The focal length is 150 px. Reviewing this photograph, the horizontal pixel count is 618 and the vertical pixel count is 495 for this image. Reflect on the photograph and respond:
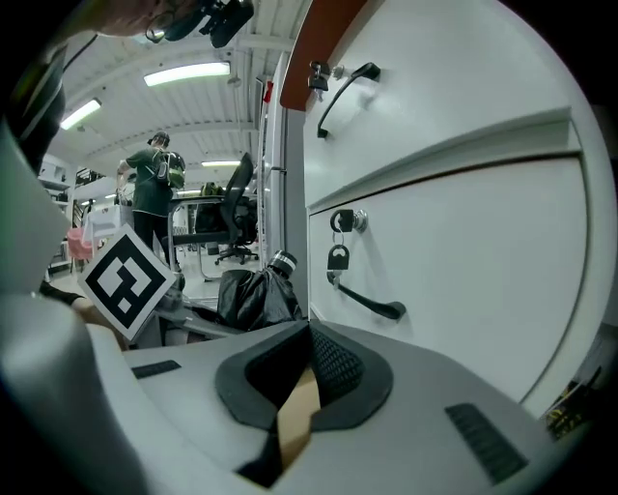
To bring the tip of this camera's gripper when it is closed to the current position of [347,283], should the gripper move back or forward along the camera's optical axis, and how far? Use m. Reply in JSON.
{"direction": "forward", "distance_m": 0.057}

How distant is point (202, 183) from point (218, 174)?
64.4 cm

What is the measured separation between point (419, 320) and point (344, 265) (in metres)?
0.076

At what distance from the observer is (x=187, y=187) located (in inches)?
143.70

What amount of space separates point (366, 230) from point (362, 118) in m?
0.102

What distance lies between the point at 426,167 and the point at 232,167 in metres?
4.976

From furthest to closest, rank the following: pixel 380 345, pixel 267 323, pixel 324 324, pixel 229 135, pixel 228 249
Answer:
1. pixel 229 135
2. pixel 228 249
3. pixel 267 323
4. pixel 324 324
5. pixel 380 345

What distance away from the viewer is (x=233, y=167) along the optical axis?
3741 millimetres

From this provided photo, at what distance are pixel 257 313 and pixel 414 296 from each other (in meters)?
0.151

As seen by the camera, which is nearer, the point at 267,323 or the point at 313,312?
the point at 267,323

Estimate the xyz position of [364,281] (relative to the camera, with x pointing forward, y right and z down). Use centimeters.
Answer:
(13.5, 5.3, 3.2)

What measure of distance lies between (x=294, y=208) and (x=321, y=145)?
0.403 metres

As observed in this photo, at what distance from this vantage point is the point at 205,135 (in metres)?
2.475

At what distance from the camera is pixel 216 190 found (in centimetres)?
85.5

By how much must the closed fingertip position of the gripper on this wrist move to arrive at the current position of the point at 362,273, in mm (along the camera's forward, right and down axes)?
(31, 59, -29)

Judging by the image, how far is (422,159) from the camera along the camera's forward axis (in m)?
0.068

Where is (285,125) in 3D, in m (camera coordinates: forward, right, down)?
(0.518, -0.104, -0.534)

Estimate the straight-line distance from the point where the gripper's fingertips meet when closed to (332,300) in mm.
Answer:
106

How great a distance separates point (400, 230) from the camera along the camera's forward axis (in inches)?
3.68

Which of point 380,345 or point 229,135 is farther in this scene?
point 229,135

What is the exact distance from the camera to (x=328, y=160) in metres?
0.168

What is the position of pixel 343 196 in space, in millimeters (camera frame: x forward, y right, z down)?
(159, 38, -59)

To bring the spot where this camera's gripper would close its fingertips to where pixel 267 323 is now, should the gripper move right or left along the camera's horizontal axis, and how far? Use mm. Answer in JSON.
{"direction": "left", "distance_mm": 37}

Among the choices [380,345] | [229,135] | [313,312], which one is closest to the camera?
[380,345]

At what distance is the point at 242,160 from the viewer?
79.2 centimetres

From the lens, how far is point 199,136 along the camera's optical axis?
8.037 ft
